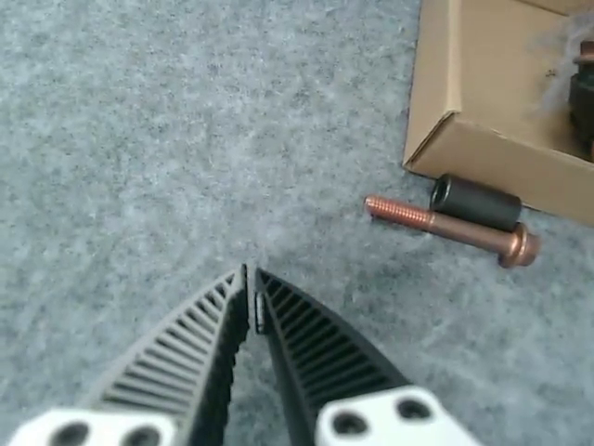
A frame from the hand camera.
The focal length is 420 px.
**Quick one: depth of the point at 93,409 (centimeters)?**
About 7.7 cm

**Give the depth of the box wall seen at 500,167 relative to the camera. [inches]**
About 7.6 in

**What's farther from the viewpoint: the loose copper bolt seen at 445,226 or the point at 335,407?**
The loose copper bolt seen at 445,226

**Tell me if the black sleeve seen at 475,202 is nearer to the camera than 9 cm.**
No

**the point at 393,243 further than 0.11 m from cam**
Yes

